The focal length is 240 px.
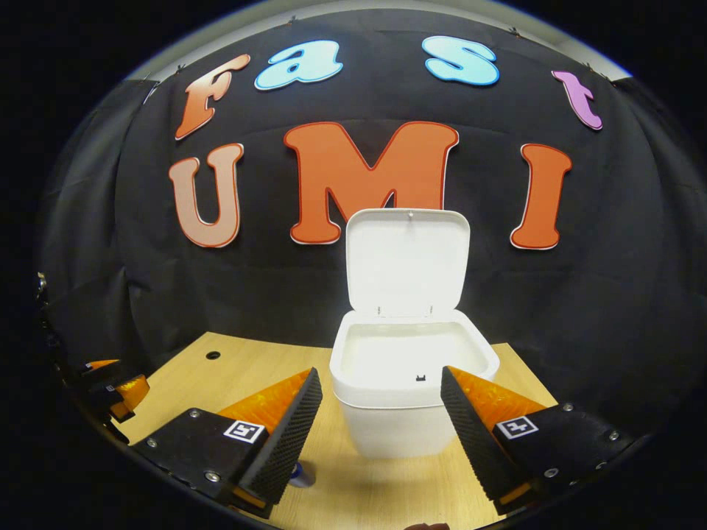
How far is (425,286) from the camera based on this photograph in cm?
37.1

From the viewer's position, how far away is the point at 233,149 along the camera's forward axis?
1.519 feet

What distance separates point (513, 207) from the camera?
17.37 inches

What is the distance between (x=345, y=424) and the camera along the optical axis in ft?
1.295

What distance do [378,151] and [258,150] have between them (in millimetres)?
280

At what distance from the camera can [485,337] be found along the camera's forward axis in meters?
0.608

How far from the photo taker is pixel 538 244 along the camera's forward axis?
1.509 feet

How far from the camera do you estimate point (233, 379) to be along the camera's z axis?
527mm

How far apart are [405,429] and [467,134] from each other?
1.991 ft

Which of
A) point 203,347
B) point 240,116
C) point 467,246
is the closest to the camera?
point 467,246

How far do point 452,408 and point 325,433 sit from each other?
0.415m

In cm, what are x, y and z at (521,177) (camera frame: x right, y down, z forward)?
(37.9, -23.4, 40.7)

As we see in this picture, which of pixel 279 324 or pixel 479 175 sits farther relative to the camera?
pixel 279 324

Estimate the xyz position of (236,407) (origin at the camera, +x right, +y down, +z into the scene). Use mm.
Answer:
(-62, 80, 88)

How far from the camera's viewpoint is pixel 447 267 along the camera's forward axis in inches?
13.95

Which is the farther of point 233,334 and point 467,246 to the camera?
point 233,334

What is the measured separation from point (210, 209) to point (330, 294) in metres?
0.421

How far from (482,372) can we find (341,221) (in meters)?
0.420

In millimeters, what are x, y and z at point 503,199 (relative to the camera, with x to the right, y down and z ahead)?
(333, -174, 438)

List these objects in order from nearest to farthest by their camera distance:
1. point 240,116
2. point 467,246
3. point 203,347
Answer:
point 467,246 → point 240,116 → point 203,347

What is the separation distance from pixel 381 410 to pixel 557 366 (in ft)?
2.454

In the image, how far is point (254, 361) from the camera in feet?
2.037

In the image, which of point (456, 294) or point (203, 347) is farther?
point (203, 347)
